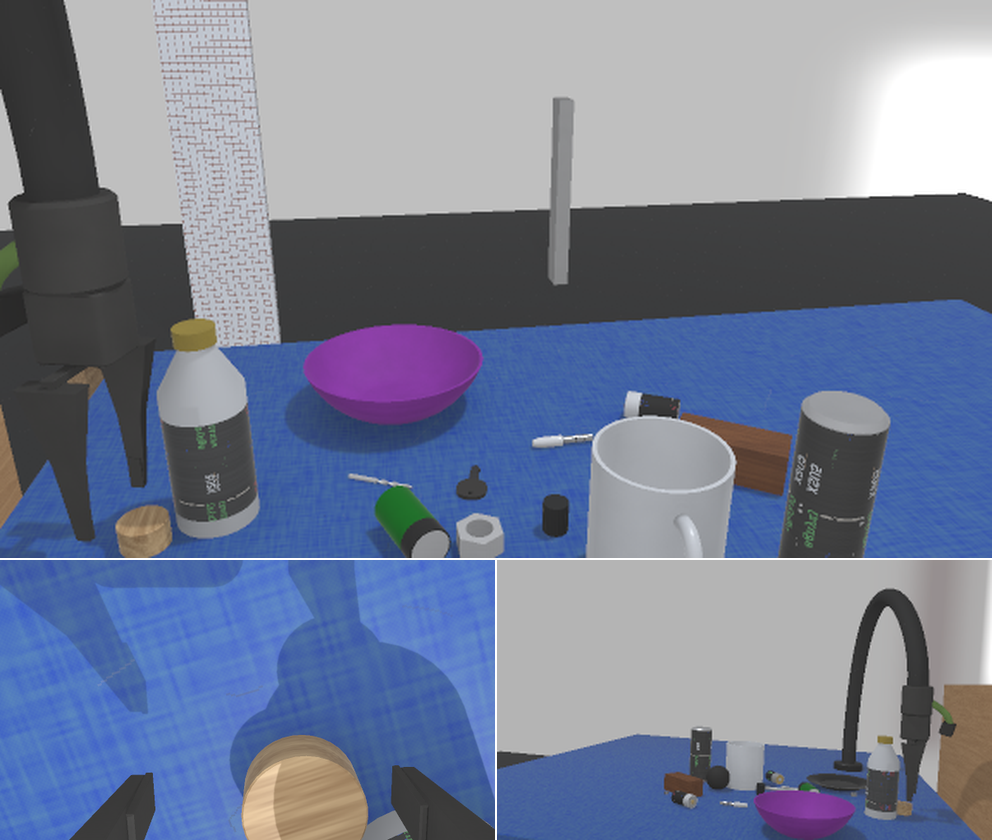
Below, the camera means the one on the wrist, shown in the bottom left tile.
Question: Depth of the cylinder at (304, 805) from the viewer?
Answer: About 6.2 inches.

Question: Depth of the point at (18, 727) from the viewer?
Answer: About 7.0 inches.

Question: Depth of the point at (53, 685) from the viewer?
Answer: About 6.9 inches.

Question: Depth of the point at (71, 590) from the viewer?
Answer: About 6.6 inches.

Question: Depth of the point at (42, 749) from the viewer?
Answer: About 7.1 inches.

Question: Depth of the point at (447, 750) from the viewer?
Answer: About 6.9 inches.

